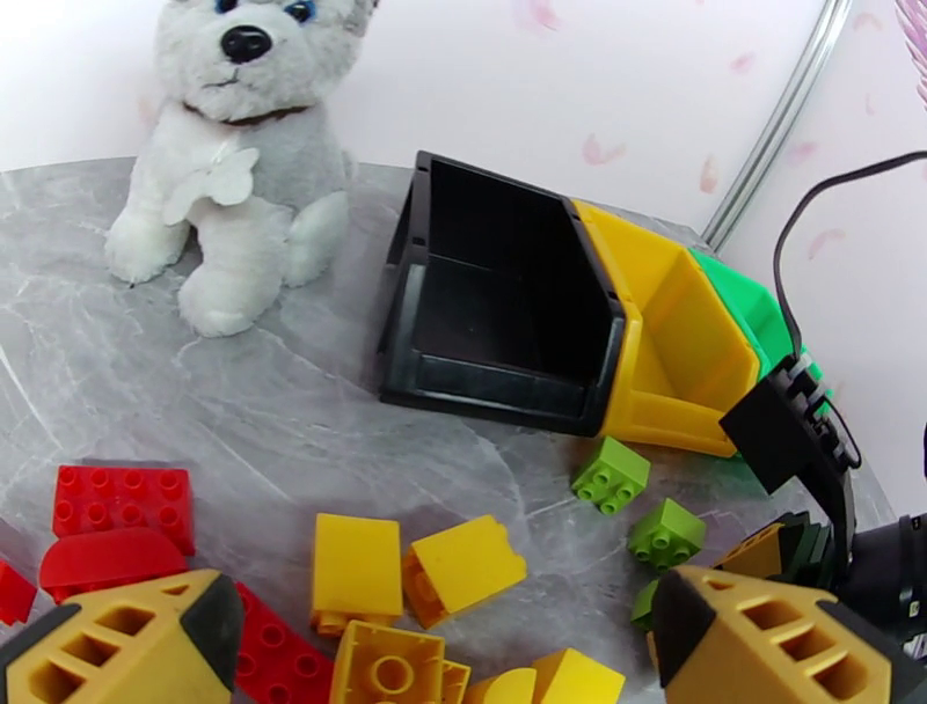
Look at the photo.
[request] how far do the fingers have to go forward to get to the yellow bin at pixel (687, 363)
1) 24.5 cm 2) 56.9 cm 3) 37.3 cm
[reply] 1) 24.5 cm
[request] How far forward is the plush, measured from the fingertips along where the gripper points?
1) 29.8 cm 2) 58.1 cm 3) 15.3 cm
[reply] 3) 15.3 cm
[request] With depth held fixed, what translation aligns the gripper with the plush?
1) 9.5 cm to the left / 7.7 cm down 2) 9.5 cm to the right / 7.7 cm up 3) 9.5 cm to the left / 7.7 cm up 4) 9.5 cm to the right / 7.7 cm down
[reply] 3) 9.5 cm to the left / 7.7 cm up
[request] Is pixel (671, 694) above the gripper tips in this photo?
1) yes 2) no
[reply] 2) no
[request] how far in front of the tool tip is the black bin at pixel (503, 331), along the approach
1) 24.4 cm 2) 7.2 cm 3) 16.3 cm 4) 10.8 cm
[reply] 1) 24.4 cm
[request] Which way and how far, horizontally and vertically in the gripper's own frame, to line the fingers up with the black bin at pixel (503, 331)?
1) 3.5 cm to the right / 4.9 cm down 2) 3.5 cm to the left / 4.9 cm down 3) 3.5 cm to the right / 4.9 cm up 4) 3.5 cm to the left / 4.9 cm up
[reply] 1) 3.5 cm to the right / 4.9 cm down
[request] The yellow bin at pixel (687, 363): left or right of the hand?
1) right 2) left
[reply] 1) right
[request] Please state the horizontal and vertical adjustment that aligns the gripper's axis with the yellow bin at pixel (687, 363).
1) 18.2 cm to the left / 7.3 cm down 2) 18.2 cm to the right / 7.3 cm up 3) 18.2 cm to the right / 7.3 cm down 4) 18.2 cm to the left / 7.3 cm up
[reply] 3) 18.2 cm to the right / 7.3 cm down
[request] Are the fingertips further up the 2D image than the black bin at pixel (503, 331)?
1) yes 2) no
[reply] 2) no
